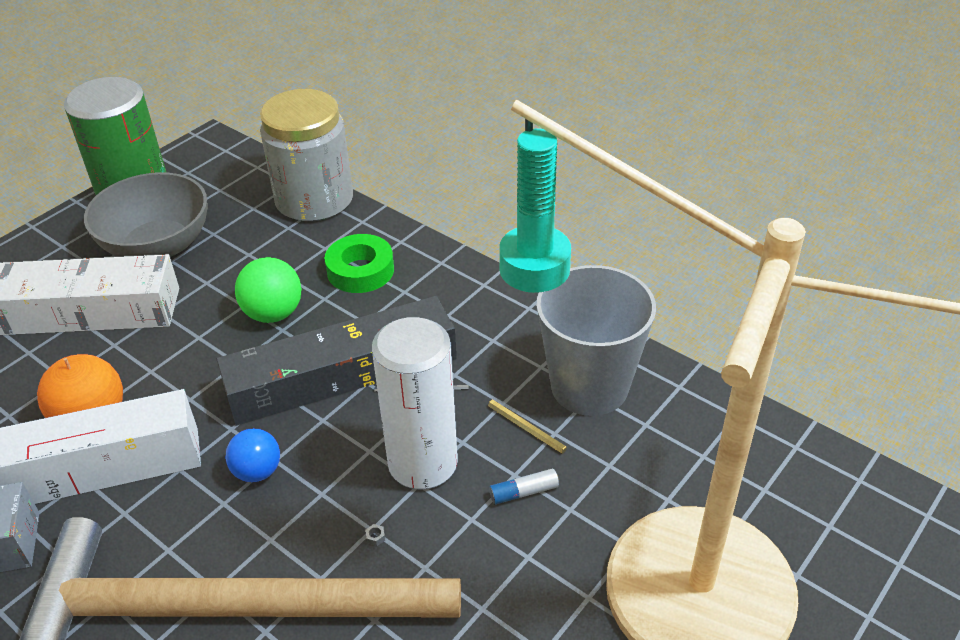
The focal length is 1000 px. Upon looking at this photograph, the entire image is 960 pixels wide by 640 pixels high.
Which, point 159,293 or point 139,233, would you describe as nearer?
point 159,293

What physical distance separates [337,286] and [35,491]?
0.307 m

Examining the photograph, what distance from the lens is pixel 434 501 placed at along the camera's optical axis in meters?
0.737

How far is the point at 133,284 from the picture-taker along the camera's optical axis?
85.9 centimetres

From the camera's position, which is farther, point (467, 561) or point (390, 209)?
point (390, 209)

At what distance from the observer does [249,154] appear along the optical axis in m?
1.073

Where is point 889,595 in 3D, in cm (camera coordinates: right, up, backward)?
(27.7, -18.6, -67.2)

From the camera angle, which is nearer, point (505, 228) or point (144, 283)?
point (144, 283)

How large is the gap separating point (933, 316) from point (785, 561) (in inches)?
64.68

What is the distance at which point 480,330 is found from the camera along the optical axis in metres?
0.867

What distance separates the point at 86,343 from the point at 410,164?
69.72 inches

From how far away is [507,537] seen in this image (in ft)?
2.338

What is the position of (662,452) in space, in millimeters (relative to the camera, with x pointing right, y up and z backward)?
(140, -102, -765)

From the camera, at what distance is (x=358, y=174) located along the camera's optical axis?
100.46 inches

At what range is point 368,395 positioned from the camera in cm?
81.5

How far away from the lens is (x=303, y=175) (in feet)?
3.082

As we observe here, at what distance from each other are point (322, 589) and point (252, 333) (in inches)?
11.32
